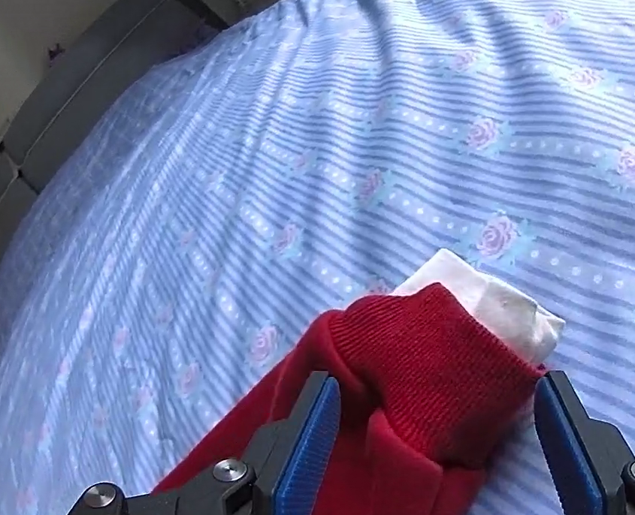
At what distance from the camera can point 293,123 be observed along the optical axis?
0.373 metres

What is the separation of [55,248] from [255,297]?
90.4 centimetres

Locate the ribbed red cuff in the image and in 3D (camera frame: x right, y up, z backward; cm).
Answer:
(430, 380), at (3.4, -3.8, -13.8)

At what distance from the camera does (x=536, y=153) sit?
0.191m

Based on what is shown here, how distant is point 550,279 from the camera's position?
15.7 centimetres

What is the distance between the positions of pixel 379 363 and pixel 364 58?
0.974ft

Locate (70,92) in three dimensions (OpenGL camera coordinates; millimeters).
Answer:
(-1005, 614, -1548)

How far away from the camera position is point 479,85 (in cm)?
24.2

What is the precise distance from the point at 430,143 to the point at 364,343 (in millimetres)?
130

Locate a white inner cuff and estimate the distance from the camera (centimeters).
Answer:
(504, 308), 13.8 centimeters

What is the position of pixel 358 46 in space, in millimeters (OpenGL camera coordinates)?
(30, 193, -394)

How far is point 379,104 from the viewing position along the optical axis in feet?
0.967

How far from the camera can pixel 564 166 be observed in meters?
0.177

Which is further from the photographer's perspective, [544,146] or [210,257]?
[210,257]

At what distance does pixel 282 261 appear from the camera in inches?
10.60

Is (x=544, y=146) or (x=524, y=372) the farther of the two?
(x=544, y=146)

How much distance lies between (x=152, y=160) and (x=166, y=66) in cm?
80.4

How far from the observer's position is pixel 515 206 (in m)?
0.184

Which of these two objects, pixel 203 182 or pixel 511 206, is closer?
pixel 511 206
